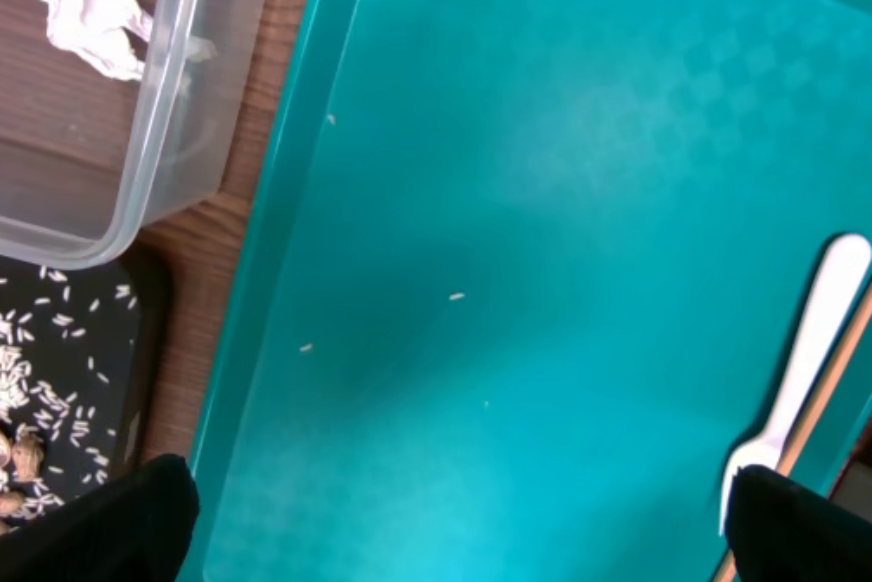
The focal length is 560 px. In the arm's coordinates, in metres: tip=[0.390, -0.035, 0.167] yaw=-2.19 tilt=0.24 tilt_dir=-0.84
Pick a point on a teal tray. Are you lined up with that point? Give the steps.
Teal tray: at (587, 149)
Spot straight below the gripper: (442, 280)
Gap right in the picture ≈ 0.064 m
Gap up in the picture ≈ 0.059 m
Picture right, in the arm's axes = (cos(yaw), sin(yaw)) = (cos(-2.19), sin(-2.19)) = (-0.580, -0.814)
Picture up, in the arm's axes = (-sin(yaw), cos(yaw)) = (0.814, -0.580)
Move = gap right × picture right + gap up × picture up = 0.064 × (-0.580, -0.814) + 0.059 × (0.814, -0.580) = (0.011, -0.086) m
Target = tip + move = (0.390, -0.035) + (0.011, -0.086) = (0.401, -0.121) m
Length of the move = √(0.011² + (-0.086)²) = 0.087 m
Lined up (within 0.02 m)? 0.087 ≥ 0.02, so no
